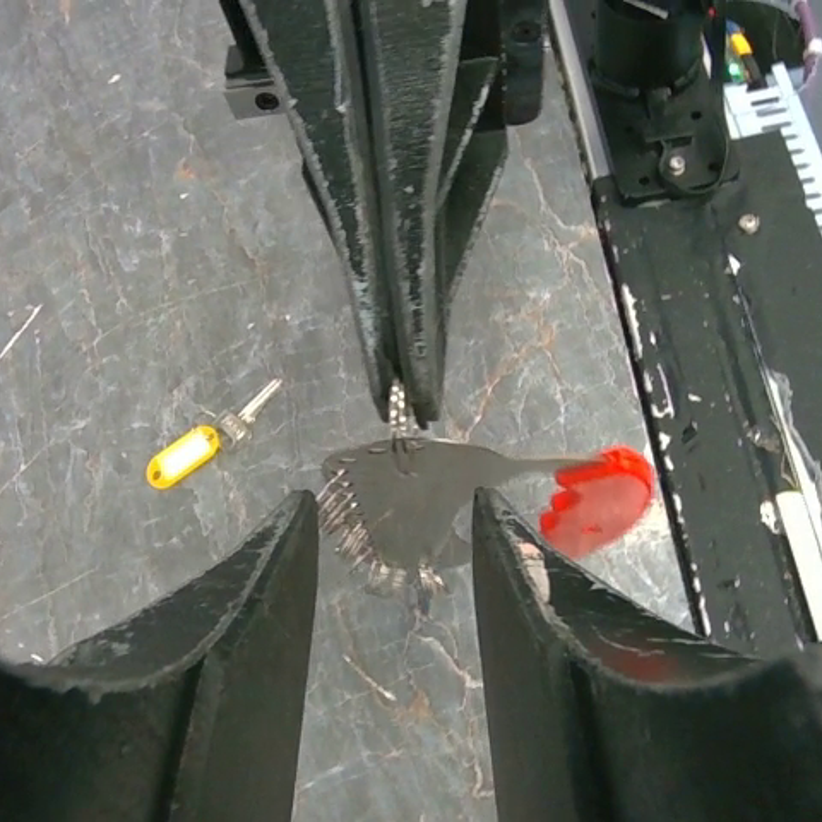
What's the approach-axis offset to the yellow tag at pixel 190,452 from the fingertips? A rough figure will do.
17 cm
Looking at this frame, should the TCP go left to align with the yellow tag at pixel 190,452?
Yep
